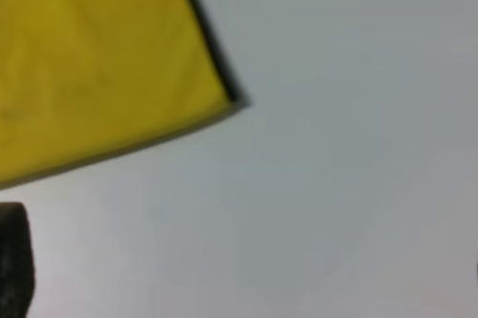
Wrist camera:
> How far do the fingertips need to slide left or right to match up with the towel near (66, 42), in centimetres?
Left by 15.0 cm.
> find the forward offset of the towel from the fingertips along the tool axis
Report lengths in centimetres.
38.3 cm.
